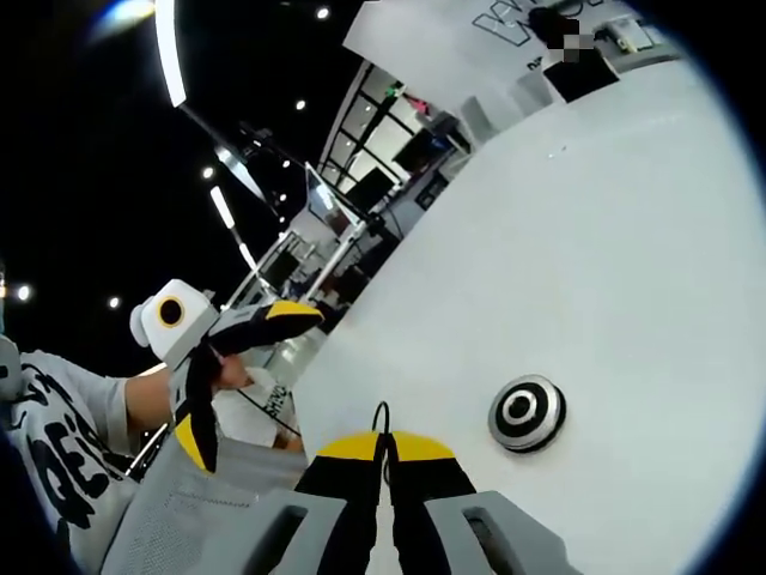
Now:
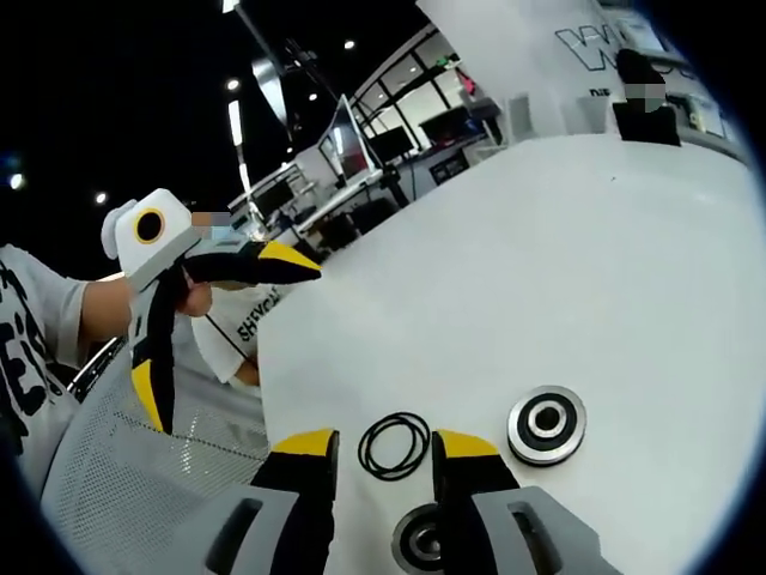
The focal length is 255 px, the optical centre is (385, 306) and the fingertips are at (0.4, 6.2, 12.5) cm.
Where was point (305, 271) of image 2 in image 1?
[309, 318]
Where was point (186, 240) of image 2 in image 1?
[206, 319]
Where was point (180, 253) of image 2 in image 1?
[204, 332]
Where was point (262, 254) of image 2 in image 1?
[270, 314]
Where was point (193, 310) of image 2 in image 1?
[227, 384]
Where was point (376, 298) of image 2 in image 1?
[387, 336]
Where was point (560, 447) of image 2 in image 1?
[535, 431]
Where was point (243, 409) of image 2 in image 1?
[289, 463]
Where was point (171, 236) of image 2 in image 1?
[193, 318]
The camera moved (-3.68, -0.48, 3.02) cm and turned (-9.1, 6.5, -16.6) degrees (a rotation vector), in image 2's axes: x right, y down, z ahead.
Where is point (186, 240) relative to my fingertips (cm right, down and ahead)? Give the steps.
Match in image 1: (206, 319)
Lens distortion: too large to triangulate
Depth by eye: about 15.8 cm
Right of the camera: about -16.5 cm
Down from the camera: about -5.5 cm
Offset = (right, down, depth) - fingertips = (-16.5, -5.5, 15.8) - (0.4, 6.2, 12.5) = (-16.9, -11.7, 3.3) cm
Is that point where the fingertips would close? no
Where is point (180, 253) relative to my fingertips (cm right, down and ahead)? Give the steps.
Match in image 1: (204, 332)
Lens distortion: too large to triangulate
Depth by eye: about 15.8 cm
Right of the camera: about -17.1 cm
Down from the camera: about -4.4 cm
Offset = (right, down, depth) - fingertips = (-17.1, -4.4, 15.8) - (0.4, 6.2, 12.5) = (-17.5, -10.6, 3.3) cm
Is that point where the fingertips would close? no
